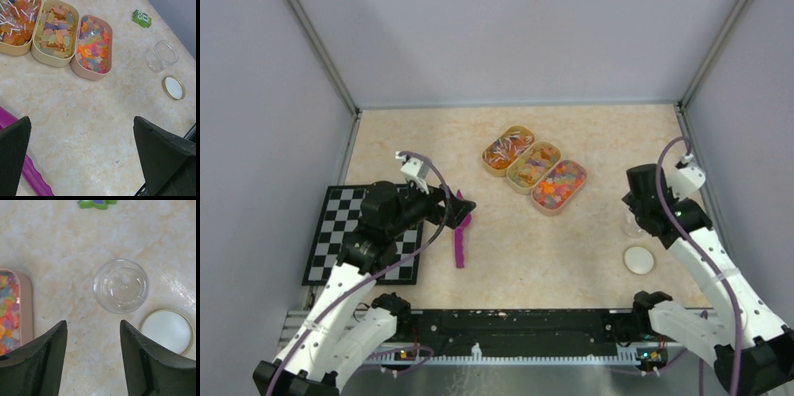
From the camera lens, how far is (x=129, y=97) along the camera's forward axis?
0.50 metres

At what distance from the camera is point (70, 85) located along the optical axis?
16.94 inches

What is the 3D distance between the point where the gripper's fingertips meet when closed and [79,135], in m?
0.25

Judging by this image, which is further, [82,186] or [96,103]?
[96,103]

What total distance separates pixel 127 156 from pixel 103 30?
352 millimetres

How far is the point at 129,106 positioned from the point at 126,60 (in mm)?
153

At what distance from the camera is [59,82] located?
1.375ft

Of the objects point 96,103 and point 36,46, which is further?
point 96,103

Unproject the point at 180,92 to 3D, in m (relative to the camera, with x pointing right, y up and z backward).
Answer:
(0.271, 0.020, -0.606)

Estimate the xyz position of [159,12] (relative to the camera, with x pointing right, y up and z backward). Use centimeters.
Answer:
(26.8, 37.6, -79.3)

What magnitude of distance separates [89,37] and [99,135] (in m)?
0.26

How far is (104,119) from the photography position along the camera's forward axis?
0.44 meters

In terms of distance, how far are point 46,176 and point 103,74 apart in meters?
0.26

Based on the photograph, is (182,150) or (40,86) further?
(40,86)

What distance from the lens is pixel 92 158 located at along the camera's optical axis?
385mm

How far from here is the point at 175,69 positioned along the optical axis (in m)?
0.65

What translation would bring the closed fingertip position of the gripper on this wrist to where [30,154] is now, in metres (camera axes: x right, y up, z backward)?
(-0.117, -0.090, -0.182)

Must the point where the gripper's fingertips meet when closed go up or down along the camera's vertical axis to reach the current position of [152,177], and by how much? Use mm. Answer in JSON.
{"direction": "down", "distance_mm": 29}

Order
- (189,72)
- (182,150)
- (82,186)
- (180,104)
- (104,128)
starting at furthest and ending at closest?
(189,72) → (180,104) → (104,128) → (82,186) → (182,150)

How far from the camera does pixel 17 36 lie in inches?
14.77

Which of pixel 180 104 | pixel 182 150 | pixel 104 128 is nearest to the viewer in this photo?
pixel 182 150

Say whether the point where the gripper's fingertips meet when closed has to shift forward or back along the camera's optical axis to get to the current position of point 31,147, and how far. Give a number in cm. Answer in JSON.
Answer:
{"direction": "forward", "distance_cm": 18.7}

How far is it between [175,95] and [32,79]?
44.1cm

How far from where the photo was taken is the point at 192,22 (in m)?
0.73

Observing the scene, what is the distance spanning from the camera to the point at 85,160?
37.6 cm

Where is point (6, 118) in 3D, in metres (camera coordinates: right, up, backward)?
(-0.156, -0.034, -0.286)

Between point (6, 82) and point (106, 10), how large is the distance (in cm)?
42.6
